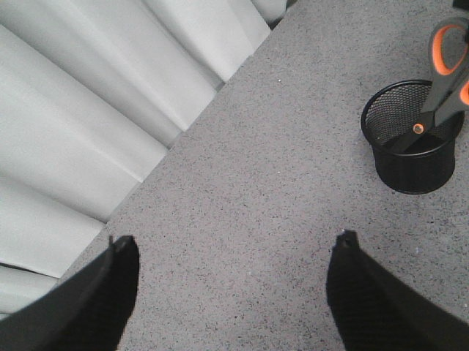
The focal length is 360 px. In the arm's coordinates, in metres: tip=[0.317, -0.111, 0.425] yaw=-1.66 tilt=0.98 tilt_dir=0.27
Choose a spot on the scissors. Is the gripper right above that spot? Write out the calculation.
Scissors: at (448, 95)
Going straight down, the gripper lands at: (371, 343)
Error right in the image ≈ 0.113 m
Error up in the image ≈ 0.191 m
Image right, in the arm's axes = (cos(yaw), sin(yaw)) = (cos(-1.66), sin(-1.66)) = (-0.089, -0.996)
Image up, in the arm's axes = (-sin(yaw), cos(yaw)) = (0.996, -0.089)
Move = error right × image right + error up × image up = 0.113 × (-0.089, -0.996) + 0.191 × (0.996, -0.089) = (0.180, -0.130) m
Target = tip + move = (0.317, -0.111) + (0.180, -0.130) = (0.497, -0.241) m
Distance to move = √(0.180² + (-0.130)²) = 0.222 m
Lined up (within 0.02 m)? 0.222 ≥ 0.02, so no
